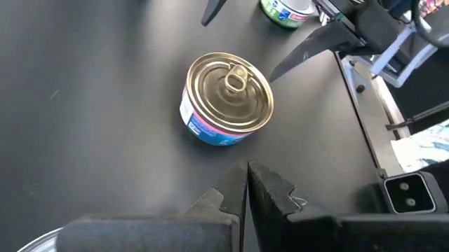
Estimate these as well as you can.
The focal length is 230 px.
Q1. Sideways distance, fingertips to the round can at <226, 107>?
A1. Maybe 10 mm to the left.

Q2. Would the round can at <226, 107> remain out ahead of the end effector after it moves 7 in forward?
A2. No

